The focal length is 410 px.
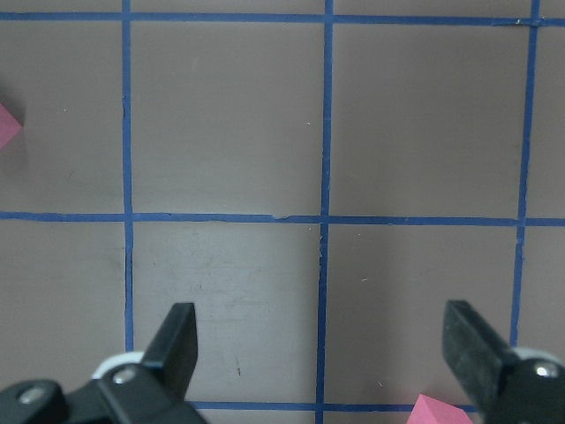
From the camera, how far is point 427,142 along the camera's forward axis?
495 mm

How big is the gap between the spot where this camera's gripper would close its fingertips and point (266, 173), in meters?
0.352

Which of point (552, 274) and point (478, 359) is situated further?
point (552, 274)

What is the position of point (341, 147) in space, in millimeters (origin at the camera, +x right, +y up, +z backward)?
(62, 76, -496)

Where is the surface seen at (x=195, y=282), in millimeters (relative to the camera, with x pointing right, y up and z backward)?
(-116, -88, -510)

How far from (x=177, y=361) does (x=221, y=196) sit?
1.276ft

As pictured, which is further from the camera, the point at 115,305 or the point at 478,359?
the point at 115,305

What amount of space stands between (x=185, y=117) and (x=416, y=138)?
277 millimetres

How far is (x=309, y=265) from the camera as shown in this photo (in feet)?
1.665

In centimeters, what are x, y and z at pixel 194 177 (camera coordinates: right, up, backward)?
(-11.5, 3.9, -50.0)

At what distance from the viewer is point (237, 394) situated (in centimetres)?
52.1

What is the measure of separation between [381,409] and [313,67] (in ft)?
1.415

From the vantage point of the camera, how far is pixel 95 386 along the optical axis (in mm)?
96

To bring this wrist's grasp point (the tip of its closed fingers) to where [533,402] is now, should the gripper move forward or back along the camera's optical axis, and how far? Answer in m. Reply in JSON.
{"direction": "back", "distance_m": 0.073}

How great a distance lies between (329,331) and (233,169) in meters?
0.233

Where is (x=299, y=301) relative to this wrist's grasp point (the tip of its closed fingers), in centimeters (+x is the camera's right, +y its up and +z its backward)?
(0.1, -7.4, -35.2)

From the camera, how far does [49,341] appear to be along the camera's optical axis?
0.515 meters

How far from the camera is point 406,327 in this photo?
51.3 centimetres

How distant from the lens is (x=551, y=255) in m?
0.505

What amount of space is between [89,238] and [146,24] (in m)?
0.266

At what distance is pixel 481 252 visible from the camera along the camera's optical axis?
50.5 centimetres

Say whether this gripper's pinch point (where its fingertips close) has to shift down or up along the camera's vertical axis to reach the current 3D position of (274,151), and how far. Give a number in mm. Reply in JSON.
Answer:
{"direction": "up", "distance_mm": 110}

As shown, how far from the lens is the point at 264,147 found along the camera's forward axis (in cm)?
49.7

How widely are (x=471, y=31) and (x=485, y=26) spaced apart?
18 millimetres

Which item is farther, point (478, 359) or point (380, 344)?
point (380, 344)
